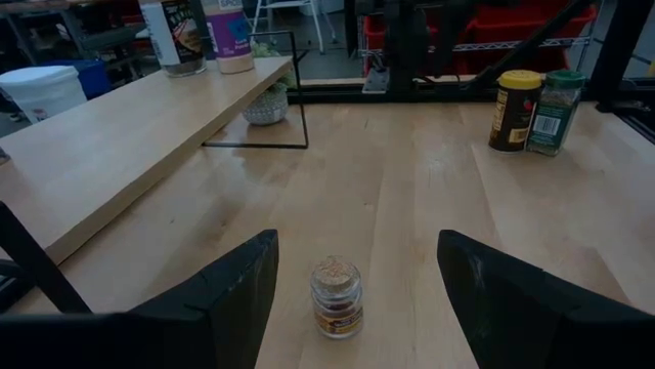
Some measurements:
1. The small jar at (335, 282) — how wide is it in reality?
1.5 in
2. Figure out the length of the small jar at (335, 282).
2.6 in
